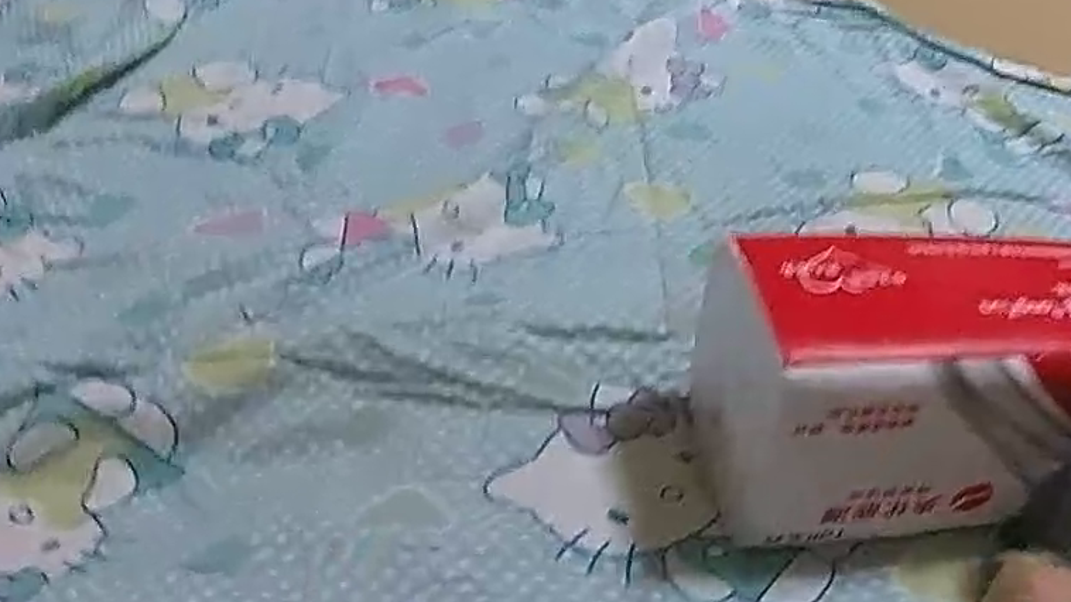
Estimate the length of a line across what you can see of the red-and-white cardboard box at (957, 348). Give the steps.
Actual span ~ 9.9 cm
Endpoints: (957, 239), (957, 526)
Span in pixels = 526 - 239 = 287 px
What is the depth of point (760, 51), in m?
0.513
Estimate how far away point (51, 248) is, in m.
0.316
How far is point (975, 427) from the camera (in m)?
0.259
